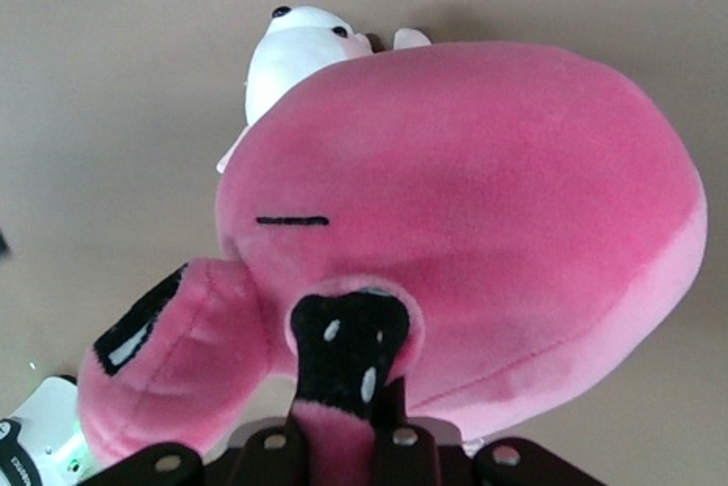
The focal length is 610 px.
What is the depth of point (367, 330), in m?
0.143
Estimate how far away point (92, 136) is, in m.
0.741
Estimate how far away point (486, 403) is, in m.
0.164
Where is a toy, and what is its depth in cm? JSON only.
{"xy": [489, 202], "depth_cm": 17.6}
